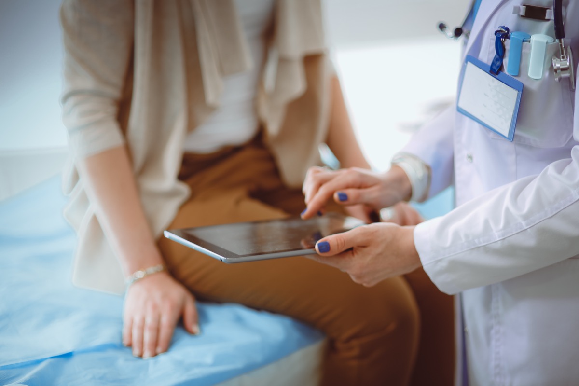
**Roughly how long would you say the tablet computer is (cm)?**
22.5

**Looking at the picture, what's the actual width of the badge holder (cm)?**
7.1

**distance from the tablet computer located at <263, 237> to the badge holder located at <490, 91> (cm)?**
30.2

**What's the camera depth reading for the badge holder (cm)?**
79.6

